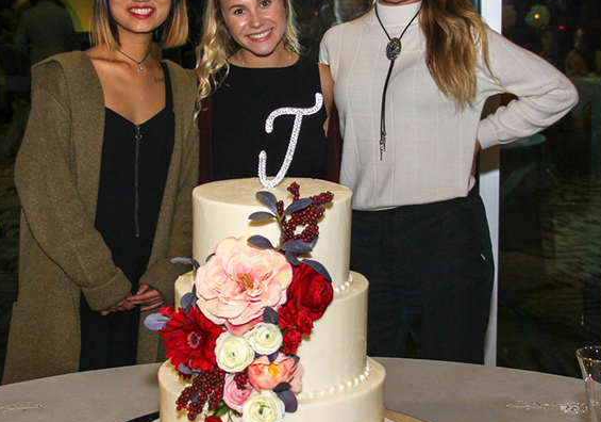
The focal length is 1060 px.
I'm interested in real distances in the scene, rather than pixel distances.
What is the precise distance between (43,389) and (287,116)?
100 cm

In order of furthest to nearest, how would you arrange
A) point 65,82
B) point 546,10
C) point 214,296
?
point 546,10, point 65,82, point 214,296

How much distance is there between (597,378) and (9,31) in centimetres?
301

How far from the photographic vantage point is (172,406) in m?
1.43

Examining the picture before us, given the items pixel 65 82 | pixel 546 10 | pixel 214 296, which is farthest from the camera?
pixel 546 10

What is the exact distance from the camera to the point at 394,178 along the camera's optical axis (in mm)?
2703

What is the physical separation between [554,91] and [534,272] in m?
1.20

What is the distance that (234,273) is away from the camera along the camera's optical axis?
1.31 meters

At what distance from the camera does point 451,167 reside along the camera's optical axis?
8.94ft

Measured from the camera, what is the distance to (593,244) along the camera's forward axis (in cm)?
387

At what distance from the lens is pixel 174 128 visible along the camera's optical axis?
2.67 m

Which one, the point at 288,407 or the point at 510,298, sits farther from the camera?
the point at 510,298

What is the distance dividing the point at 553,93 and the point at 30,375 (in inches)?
60.6

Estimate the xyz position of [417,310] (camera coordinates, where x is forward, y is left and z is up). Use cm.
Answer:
(277, -30, -26)

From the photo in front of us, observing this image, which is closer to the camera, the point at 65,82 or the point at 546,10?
the point at 65,82

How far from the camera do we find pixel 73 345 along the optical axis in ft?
8.55

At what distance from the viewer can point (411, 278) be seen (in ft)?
8.98

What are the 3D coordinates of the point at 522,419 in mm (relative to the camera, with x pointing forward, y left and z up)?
(1878, -392, -367)

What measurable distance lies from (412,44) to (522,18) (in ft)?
3.44

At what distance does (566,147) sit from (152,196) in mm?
1717

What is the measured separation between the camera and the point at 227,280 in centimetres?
131

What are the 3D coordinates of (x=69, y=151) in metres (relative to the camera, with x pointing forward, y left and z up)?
(2.58, 0.56, 0.14)
